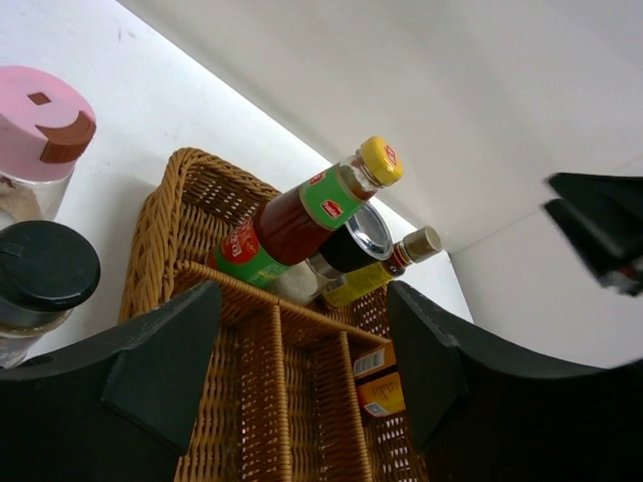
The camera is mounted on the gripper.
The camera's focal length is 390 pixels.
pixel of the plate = no plate in this image
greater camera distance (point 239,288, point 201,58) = point 201,58
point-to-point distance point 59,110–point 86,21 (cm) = 29.2
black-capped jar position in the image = 40,276
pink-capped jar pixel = 40,131
